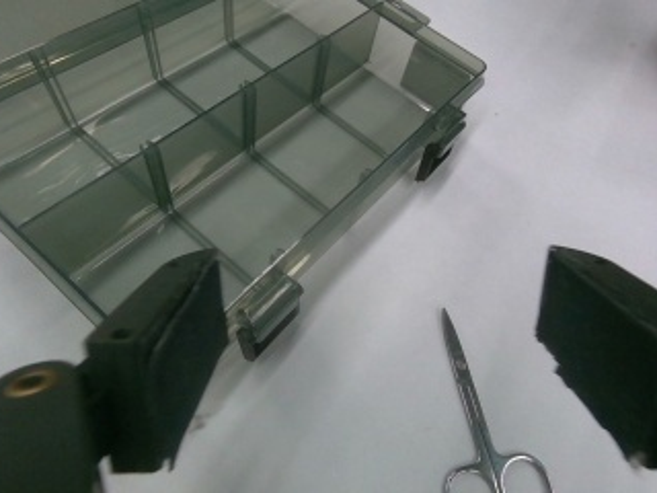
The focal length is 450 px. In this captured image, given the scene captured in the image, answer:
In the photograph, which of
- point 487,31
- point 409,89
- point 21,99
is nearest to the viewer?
point 21,99

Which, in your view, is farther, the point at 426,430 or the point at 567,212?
the point at 567,212

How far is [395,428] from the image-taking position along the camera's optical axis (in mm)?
165

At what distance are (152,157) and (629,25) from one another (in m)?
0.375

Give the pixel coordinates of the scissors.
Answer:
(479, 422)

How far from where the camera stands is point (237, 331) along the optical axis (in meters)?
0.142

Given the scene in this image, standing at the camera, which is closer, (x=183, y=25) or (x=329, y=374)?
(x=329, y=374)

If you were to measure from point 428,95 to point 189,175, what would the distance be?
0.136m

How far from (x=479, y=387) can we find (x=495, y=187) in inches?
4.19

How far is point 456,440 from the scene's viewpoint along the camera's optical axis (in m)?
0.166

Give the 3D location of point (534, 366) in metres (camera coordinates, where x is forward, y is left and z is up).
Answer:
(0.187, -0.088, -0.051)

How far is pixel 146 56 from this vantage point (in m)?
0.212

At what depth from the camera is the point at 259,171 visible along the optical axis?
0.685 ft

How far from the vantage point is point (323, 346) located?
175mm

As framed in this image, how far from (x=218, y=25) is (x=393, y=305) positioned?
172 millimetres

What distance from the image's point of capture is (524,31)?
1.012 feet

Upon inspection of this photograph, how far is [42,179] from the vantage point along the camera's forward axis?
18.8 cm

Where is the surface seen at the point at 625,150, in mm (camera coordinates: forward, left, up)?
(266, -182, 58)
